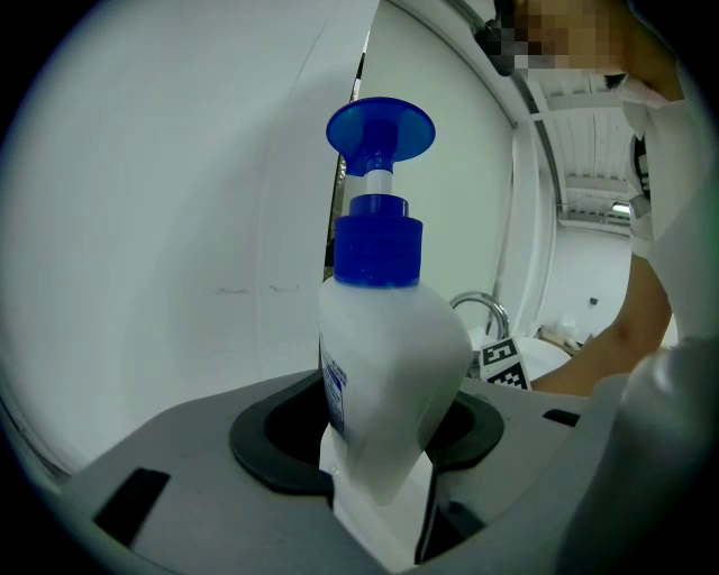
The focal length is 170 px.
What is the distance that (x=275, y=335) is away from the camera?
0.802 ft

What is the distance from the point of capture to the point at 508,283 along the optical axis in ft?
3.403

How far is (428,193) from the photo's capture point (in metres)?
0.510

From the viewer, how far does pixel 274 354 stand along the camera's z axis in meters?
0.250

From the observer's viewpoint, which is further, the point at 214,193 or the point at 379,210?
the point at 214,193

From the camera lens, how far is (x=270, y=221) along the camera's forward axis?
20.7cm

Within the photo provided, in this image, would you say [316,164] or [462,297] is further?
[462,297]

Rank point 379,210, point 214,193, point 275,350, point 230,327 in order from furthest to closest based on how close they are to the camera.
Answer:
point 275,350, point 230,327, point 214,193, point 379,210

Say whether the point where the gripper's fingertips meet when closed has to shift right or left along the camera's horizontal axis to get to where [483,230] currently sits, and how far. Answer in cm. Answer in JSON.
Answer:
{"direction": "right", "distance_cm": 63.1}

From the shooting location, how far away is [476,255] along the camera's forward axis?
76.1 cm

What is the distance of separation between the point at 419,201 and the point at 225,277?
0.548m

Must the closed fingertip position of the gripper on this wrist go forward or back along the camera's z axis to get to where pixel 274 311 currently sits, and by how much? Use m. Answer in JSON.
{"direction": "forward", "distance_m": 0.127}

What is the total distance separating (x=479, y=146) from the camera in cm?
63.2

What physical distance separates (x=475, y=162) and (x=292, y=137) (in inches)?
35.04

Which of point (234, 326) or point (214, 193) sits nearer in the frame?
point (214, 193)

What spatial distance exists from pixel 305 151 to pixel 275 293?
215mm

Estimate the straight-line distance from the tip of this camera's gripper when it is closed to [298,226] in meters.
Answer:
0.208

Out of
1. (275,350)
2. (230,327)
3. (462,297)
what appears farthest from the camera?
(462,297)

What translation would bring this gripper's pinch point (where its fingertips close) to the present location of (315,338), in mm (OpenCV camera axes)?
(-88, 35, 170)

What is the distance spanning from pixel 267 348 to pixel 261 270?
126 millimetres

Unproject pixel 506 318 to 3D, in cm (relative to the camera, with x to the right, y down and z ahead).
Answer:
(27.1, 5.9, 26.0)

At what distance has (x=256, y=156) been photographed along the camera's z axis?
6.86 inches

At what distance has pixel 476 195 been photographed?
2.200ft

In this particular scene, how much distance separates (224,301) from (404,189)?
1.703 ft

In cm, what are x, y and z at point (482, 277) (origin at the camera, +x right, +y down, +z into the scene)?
(68.7, -5.3, 84.7)

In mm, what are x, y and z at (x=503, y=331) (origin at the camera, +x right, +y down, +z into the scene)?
(268, 84, 260)

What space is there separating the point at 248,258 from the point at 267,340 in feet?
0.421
